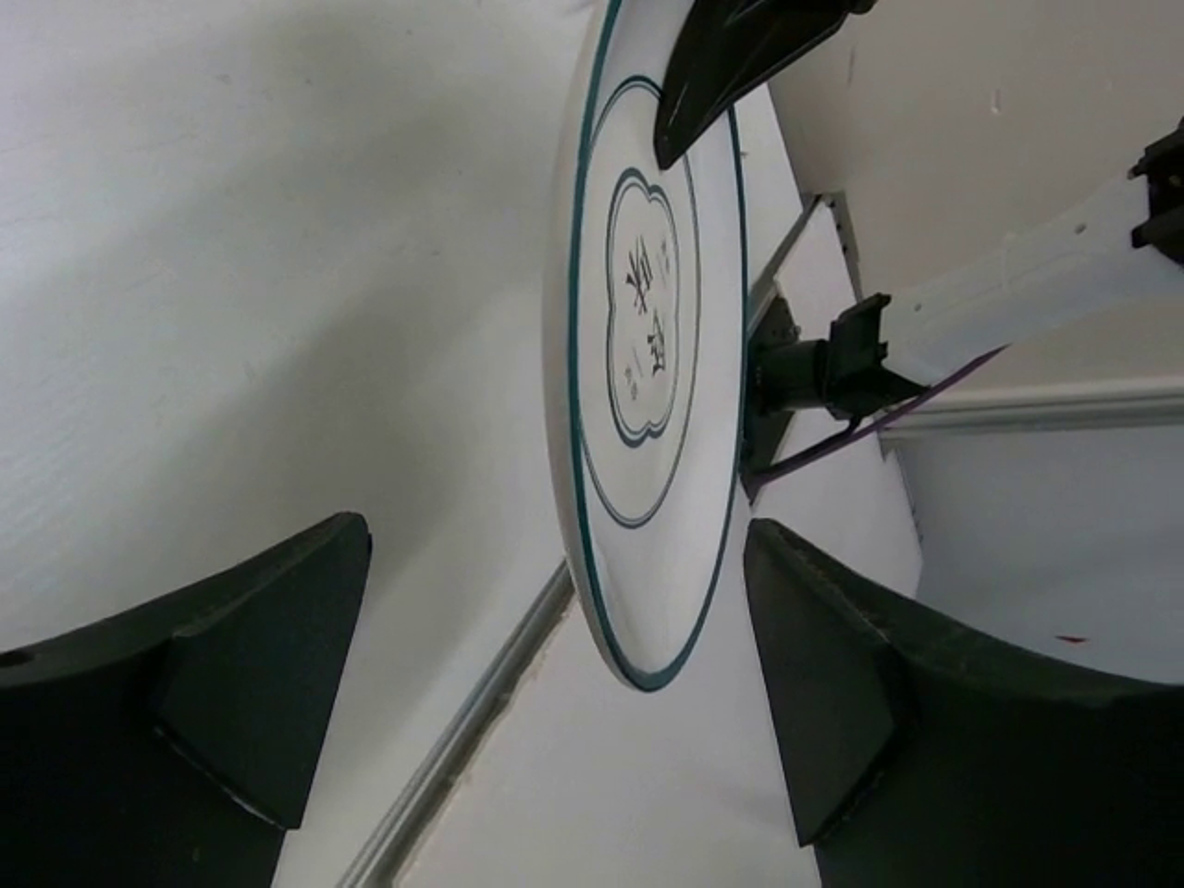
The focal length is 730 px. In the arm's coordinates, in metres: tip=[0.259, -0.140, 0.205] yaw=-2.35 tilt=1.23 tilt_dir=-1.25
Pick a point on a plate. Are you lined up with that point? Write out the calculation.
Plate: at (648, 276)
Where the gripper would land if it went straight down: (552, 532)
Offset right in the image: about 0.045 m
Offset up in the image: about 0.068 m
Image right, in the arm's axes = (cos(yaw), sin(yaw)) = (cos(-2.35), sin(-2.35)) = (-0.703, -0.711)
Image up, in the arm's axes = (-sin(yaw), cos(yaw)) = (0.711, -0.703)
Move = offset right * image right + offset up * image up = 0.045 * (-0.703, -0.711) + 0.068 * (0.711, -0.703) = (0.017, -0.080) m
New position = tip + move = (0.259, -0.140) + (0.017, -0.080) = (0.276, -0.220) m
Length of the move = sqrt(0.017^2 + (-0.080)^2) = 0.082 m
Lined up (within 0.02 m)? 0.082 >= 0.02, so no
